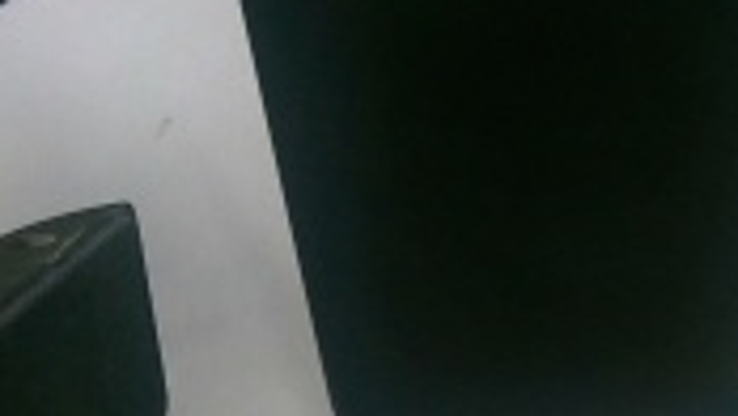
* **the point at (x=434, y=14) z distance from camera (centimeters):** 12.1
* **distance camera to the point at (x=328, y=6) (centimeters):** 12.4
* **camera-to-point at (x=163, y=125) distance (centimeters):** 34.3
